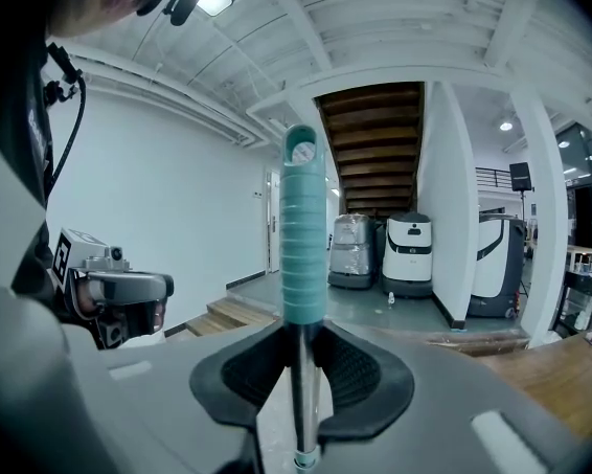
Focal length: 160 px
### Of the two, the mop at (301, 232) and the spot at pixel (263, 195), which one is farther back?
The spot at pixel (263, 195).

